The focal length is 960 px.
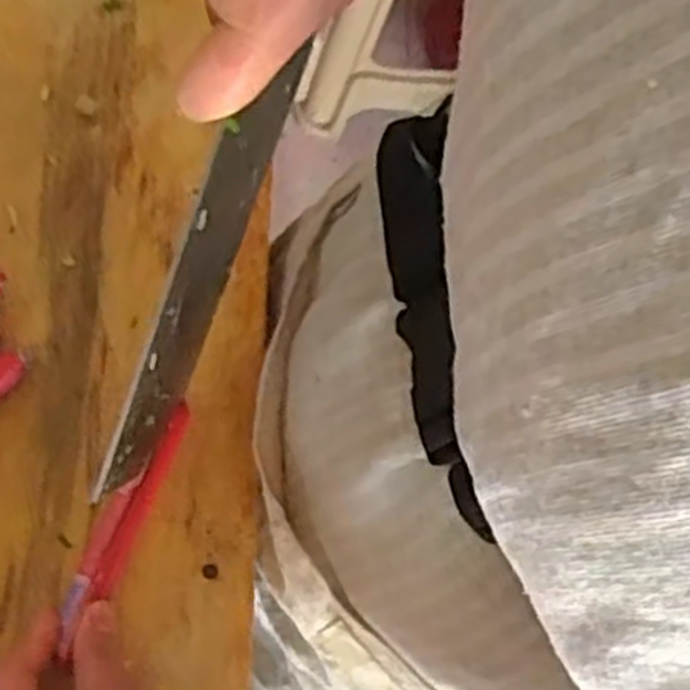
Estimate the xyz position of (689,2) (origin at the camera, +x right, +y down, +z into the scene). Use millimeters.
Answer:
(54, -53, 180)

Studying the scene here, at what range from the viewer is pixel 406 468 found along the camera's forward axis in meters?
0.341

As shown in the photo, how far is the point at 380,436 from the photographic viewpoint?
0.348 meters

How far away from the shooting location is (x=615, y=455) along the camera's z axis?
0.181m

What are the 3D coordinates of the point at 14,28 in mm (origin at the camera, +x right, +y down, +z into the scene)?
(-184, -171, 543)

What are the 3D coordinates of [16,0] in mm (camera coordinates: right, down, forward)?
(-185, -188, 551)

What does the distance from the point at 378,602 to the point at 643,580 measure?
0.199 metres

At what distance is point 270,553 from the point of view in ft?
1.521

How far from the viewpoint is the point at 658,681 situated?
0.188m

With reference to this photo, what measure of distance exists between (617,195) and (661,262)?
0.63 inches

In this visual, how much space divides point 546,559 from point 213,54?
20.8 centimetres

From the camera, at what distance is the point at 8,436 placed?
44.8 centimetres

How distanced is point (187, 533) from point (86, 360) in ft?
0.341

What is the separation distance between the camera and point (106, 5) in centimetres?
55.7

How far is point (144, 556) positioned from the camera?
16.82 inches

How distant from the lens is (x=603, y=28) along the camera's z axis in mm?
194
